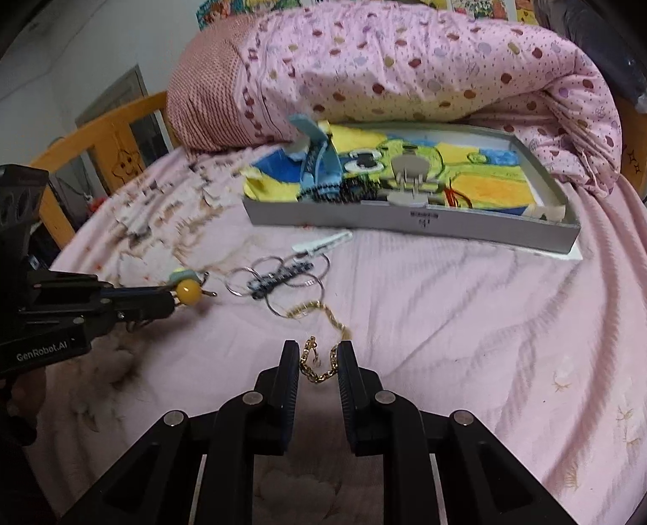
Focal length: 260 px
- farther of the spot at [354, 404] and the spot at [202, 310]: the spot at [202, 310]
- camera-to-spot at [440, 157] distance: 12.7 inches
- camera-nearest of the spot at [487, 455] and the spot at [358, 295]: the spot at [487, 455]
